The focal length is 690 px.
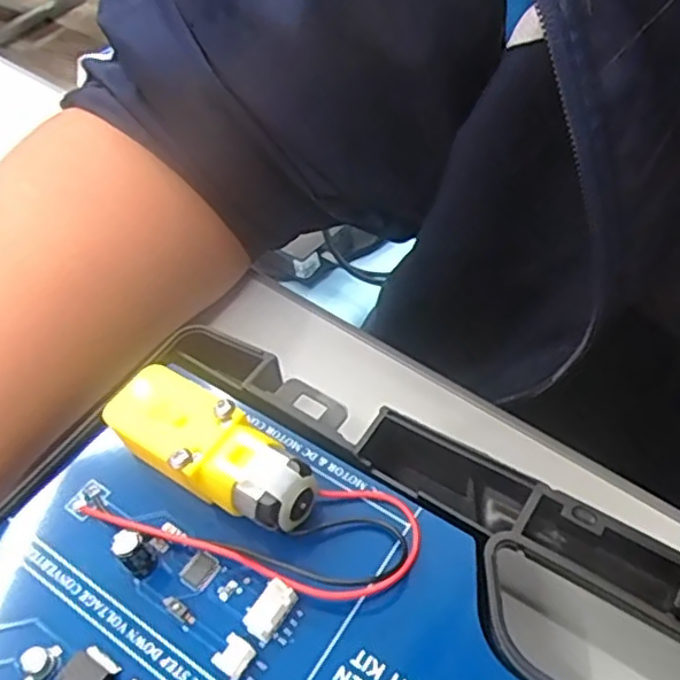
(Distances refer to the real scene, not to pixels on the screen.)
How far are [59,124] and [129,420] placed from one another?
0.121 m

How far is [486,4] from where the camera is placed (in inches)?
7.55

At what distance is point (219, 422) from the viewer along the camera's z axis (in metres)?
0.198

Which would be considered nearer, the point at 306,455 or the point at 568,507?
the point at 568,507

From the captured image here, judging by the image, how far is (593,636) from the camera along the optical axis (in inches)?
8.01

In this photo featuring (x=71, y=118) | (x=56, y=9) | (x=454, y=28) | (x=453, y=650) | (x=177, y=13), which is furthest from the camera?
(x=56, y=9)

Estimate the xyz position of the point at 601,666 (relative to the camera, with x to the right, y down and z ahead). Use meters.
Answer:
(0.077, 0.096, 0.199)

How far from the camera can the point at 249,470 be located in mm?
187

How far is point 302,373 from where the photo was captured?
0.280m

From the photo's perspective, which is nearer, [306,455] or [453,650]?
[453,650]

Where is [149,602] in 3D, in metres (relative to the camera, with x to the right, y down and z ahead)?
(-0.049, 0.069, 0.190)

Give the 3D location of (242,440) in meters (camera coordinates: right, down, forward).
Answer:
(-0.026, 0.027, 0.192)

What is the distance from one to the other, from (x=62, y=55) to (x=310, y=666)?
182.9cm

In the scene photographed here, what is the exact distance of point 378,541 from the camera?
192 mm

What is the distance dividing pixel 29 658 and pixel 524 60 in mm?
198

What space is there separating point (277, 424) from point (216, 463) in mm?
32

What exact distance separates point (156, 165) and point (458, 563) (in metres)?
0.170

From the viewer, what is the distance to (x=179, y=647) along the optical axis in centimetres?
18.2

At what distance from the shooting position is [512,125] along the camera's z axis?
20.5 cm

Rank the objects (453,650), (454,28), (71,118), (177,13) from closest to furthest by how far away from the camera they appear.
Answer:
(453,650), (454,28), (177,13), (71,118)

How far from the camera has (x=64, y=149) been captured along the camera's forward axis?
0.811 feet

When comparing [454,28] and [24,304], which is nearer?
[454,28]

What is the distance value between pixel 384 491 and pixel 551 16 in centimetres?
13.3
